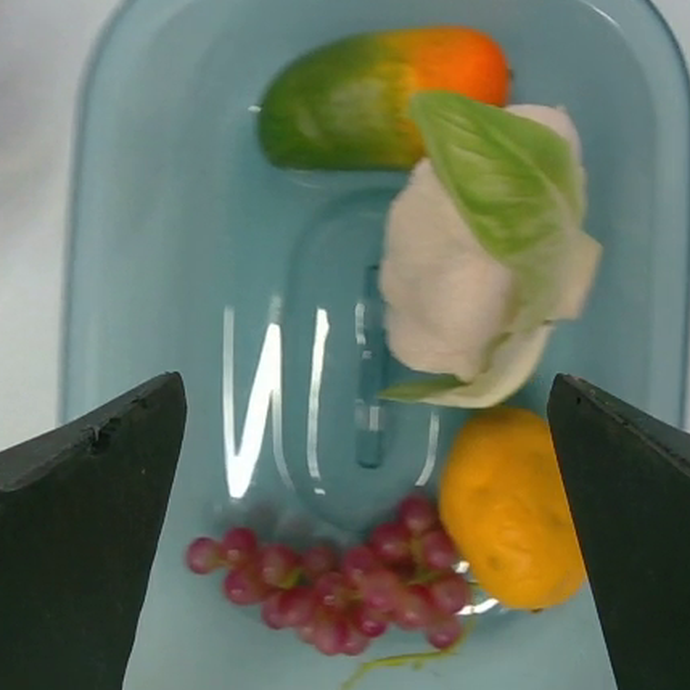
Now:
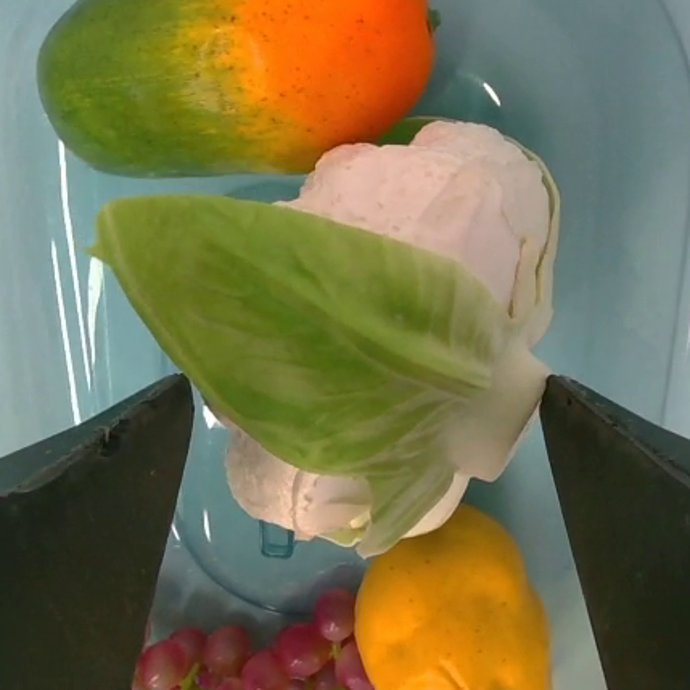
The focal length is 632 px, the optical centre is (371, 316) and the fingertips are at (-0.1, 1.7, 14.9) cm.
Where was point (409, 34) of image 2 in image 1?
[500, 78]
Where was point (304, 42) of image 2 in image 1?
[447, 75]
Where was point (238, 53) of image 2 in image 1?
[410, 80]
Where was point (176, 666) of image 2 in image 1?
[286, 561]
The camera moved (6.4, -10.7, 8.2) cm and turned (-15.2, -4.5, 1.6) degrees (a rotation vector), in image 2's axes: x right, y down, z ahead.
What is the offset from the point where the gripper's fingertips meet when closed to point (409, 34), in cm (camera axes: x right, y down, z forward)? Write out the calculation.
Same point in image 1: (500, 78)
Lens distortion: small
Corrected for the turn = (500, 78) rotated by (15.2, 4.5, -1.6) degrees = (567, -154)
Disparity in y = -154 - 34 = -188 px
Pixels from centre = -154 - 316 = -470 px
Depth = (focal length * move down - pixels from centre * move ahead) / disparity = (632 * (-10.7) - (-470) * 8.2) / (-188) = (-6762.4 - (-3854)) / (-188) = -2908.4 / (-188) = 15.5 cm
Right of the camera = (x - centre x) * depth / focal length = (409 - 371) * 15.5 / 632 = 0.9 cm
Down from the camera = (y - centre y) * depth / focal length = (34 - 316) * 15.5 / 632 = -6.9 cm
From the fingertips = (right, down, depth) - fingertips = (0.9, -6.9, 15.5) - (-0.1, 1.7, 14.9) = (1.0, -8.6, 0.6) cm
Is that point where the fingertips would close? no
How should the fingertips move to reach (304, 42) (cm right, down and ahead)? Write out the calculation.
Same point in image 1: (447, 75)
Lens distortion: small
Corrected for the turn = (447, 75) rotated by (15.2, 4.5, -1.6) degrees = (504, -153)
Disparity in x = 504 - 304 = 200 px
Pixels from centre = 504 - 371 = 133 px
Depth = (focal length * move right - pixels from centre * move ahead) / disparity = (632 * 6.4 - 133 * 8.2) / 200 = (4044.8 - 1090.6) / 200 = 2954.2 / 200 = 14.8 cm
Right of the camera = (x - centre x) * depth / focal length = (304 - 371) * 14.8 / 632 = -1.6 cm
Down from the camera = (y - centre y) * depth / focal length = (42 - 316) * 14.8 / 632 = -6.4 cm
From the fingertips = (right, down, depth) - fingertips = (-1.6, -6.4, 14.8) - (-0.1, 1.7, 14.9) = (-1.5, -8.1, -0.1) cm
Is that point where the fingertips would close? no
